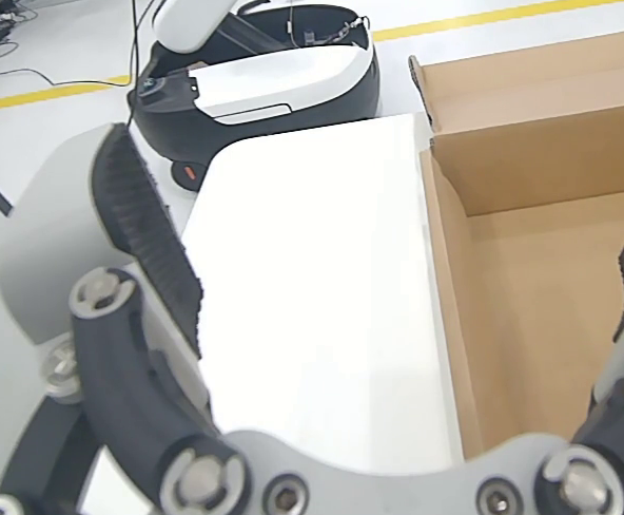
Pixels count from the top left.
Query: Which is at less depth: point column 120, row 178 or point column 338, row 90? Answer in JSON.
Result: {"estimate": "point column 120, row 178"}
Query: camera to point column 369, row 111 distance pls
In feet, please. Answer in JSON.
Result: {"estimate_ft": 4.6}
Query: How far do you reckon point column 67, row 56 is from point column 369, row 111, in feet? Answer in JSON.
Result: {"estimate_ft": 6.2}
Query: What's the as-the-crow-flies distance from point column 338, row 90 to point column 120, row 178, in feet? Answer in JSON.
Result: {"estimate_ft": 4.1}
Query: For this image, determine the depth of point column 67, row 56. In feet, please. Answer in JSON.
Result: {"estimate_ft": 8.4}
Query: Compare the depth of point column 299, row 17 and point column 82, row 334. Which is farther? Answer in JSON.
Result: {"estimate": "point column 299, row 17"}
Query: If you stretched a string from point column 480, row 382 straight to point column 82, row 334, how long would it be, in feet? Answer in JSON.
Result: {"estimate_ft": 0.6}
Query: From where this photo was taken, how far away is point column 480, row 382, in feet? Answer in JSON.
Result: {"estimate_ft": 0.7}
